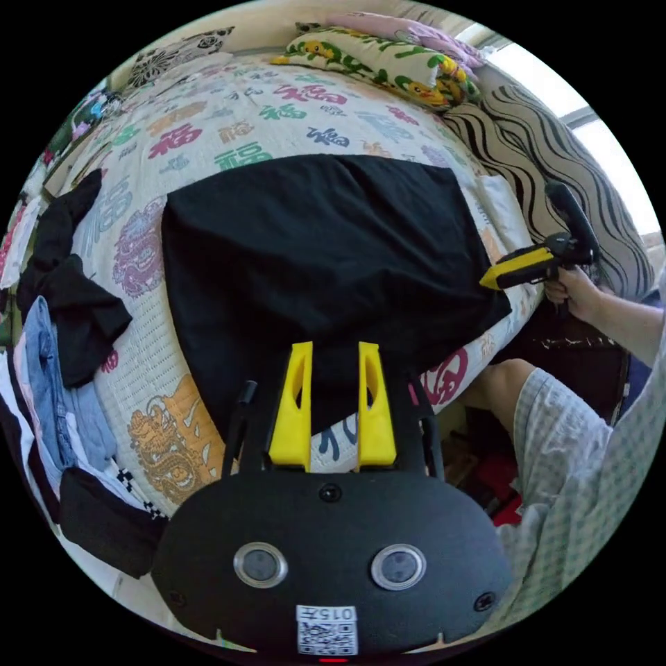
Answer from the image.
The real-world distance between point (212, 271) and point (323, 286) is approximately 13.4 cm.
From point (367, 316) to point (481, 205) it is 53.6 cm.
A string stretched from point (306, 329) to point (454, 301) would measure 25.1 cm.
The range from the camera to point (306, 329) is 21.8 cm.
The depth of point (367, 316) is 24.5 cm.
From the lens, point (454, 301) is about 29.0 cm away.
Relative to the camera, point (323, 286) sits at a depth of 22.1 cm.
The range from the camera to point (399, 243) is 25.8 cm.
